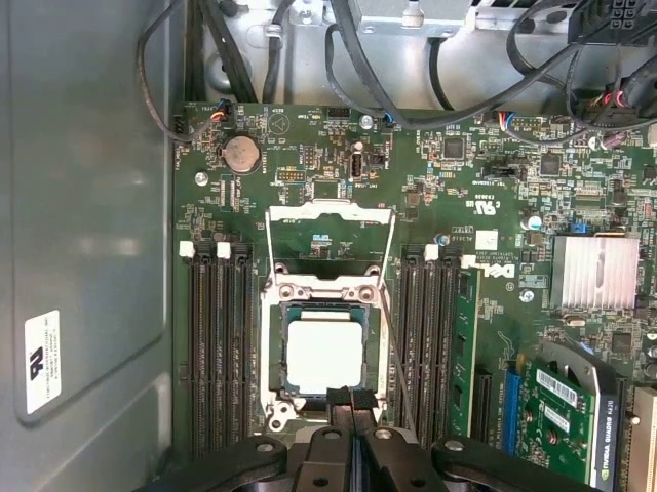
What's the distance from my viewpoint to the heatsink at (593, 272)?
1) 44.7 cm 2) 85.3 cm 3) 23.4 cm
3)
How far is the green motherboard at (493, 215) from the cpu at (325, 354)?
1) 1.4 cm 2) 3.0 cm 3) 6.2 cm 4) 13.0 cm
4)
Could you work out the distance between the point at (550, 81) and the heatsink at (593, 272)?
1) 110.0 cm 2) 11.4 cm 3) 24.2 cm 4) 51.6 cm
2)
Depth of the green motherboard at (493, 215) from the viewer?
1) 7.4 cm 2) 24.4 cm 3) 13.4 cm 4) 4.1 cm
2)
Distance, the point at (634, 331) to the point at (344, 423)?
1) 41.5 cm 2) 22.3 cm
2)
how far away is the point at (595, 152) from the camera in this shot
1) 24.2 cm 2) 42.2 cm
1)
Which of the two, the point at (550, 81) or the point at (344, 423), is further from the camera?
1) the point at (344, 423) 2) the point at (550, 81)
2)
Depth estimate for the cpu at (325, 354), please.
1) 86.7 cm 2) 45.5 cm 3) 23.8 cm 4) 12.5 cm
3)
